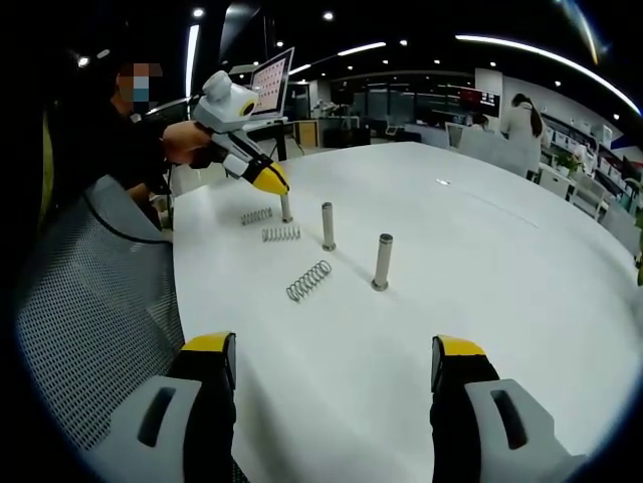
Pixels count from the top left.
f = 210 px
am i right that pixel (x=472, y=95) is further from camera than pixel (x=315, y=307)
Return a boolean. True
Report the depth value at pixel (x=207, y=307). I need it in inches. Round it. 7 inches.
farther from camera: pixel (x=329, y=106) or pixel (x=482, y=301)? Pixel (x=329, y=106).
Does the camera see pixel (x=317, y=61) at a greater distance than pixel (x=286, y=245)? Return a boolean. True
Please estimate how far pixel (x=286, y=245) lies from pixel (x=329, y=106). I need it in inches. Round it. 206 inches.
